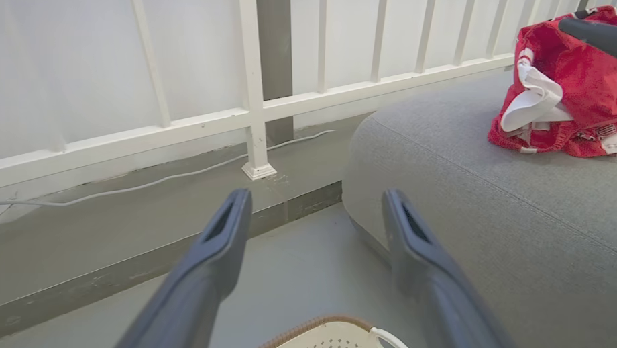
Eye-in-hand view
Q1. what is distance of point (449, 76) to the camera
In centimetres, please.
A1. 111 cm

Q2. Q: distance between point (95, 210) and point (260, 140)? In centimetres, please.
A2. 41 cm

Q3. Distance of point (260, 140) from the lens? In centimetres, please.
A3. 82 cm

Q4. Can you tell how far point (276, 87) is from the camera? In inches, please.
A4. 39 in

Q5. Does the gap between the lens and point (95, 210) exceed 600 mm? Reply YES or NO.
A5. YES

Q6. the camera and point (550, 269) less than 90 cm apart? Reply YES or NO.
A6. YES

